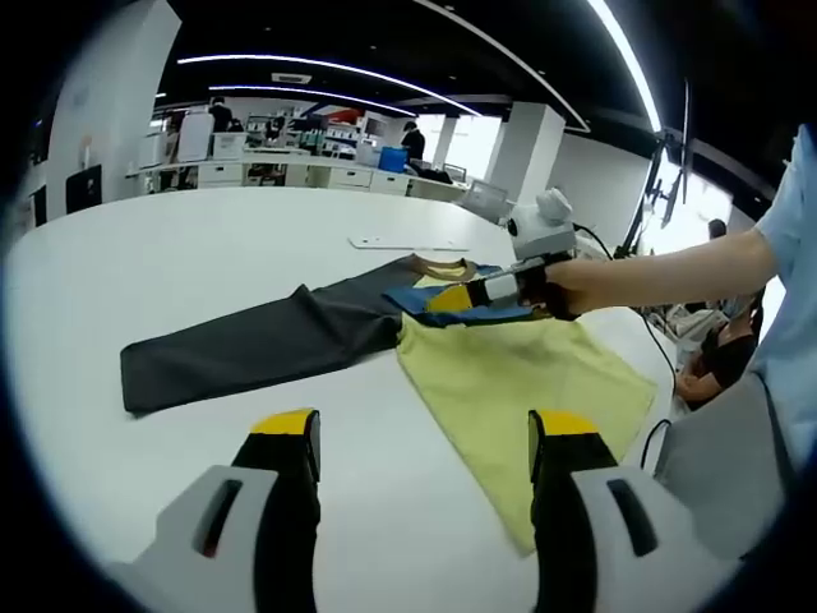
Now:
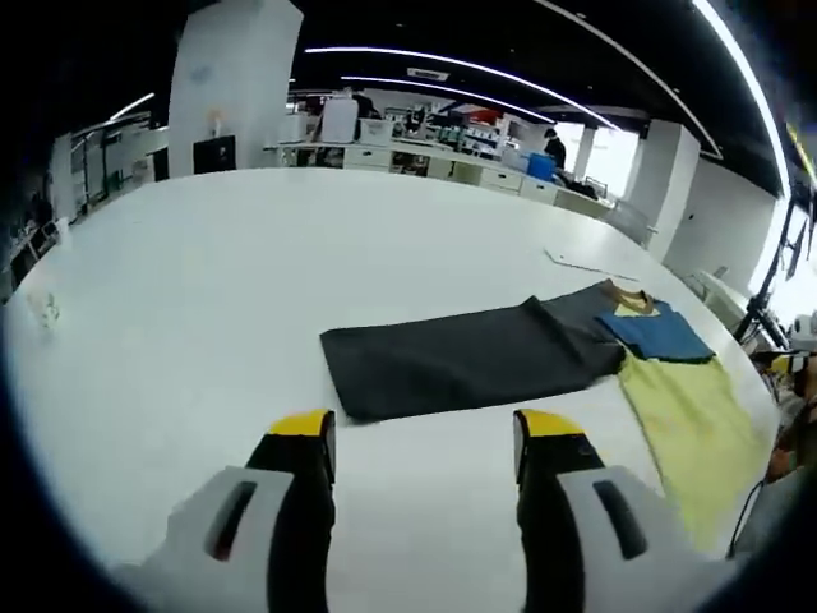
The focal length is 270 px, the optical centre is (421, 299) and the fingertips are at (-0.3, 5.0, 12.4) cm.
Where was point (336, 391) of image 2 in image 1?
[123, 394]
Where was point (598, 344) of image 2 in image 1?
[371, 320]
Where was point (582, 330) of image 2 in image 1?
[357, 309]
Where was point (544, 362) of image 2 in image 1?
[299, 346]
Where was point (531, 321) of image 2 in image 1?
[299, 308]
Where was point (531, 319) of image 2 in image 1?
[299, 307]
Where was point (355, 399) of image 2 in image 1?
[135, 398]
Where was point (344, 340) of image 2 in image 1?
[136, 351]
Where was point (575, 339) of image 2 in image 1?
[338, 320]
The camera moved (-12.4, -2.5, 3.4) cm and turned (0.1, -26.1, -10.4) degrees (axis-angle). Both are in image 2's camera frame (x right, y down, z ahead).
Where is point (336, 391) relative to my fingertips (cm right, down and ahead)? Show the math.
Same point in image 1: (123, 394)
Lens distortion: too large to triangulate
Estimated depth ≈ 17.3 cm
Right of the camera ≈ -5.9 cm
Down from the camera ≈ 6.4 cm
From the fingertips = (right, down, depth) - fingertips = (-5.9, 6.4, 17.3) - (-0.3, 5.0, 12.4) = (-5.6, 1.4, 4.9) cm
Between the fingers? no
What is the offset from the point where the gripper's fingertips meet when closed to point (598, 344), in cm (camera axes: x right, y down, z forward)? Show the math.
Same point in image 1: (371, 320)
Lens distortion: too large to triangulate
Estimated depth ≈ 25.6 cm
Right of the camera ≈ 20.1 cm
Down from the camera ≈ 5.1 cm
From the fingertips = (right, down, depth) - fingertips = (20.1, 5.1, 25.6) - (-0.3, 5.0, 12.4) = (20.4, 0.1, 13.2) cm
Between the fingers? no
